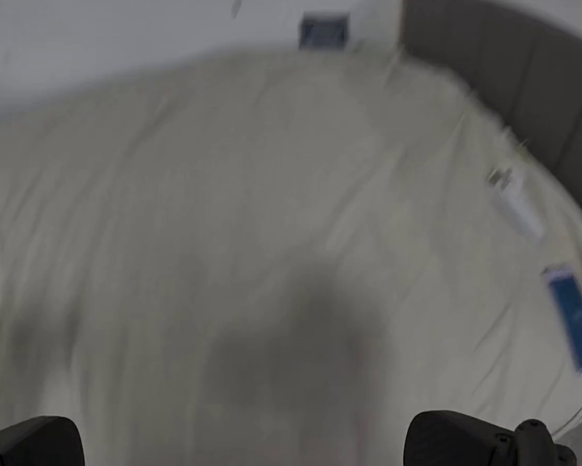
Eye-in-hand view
true distance the point at (59,148) to the point at (11,301):
11.9 in.
the point at (346,239) z-depth:
12.2 in.
larger camera distance the point at (59,148) or the point at (303,341):
The point at (59,148).
Euclidean the point at (238,379)–the point at (115,50):
37.5 in.
depth of the point at (115,50):
27.2 in.
farther from lens, the point at (257,168) or the point at (238,379):
The point at (257,168).
the point at (11,301) depth estimate:
10.1 in.
